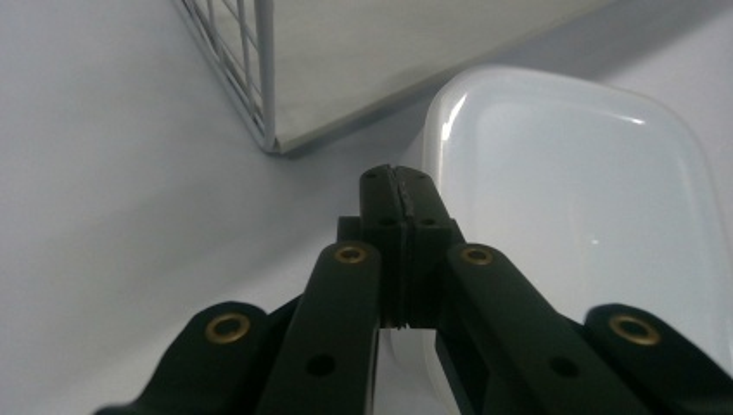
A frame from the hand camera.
Operator: Which is the more faraway one, pixel column 83, row 187 or pixel column 393, row 70?
Robot: pixel column 393, row 70
Operator: pixel column 270, row 51 further from lens than pixel column 322, row 59
Robot: No.
Operator: Straight-line distance, pixel column 83, row 187 to pixel column 270, row 51 (centimeters)? Just the number.
Robot: 10.5
Operator: How far away does pixel column 133, row 95 sit from the point where this was shot (centimeters)? Just the number.
Robot: 16.8
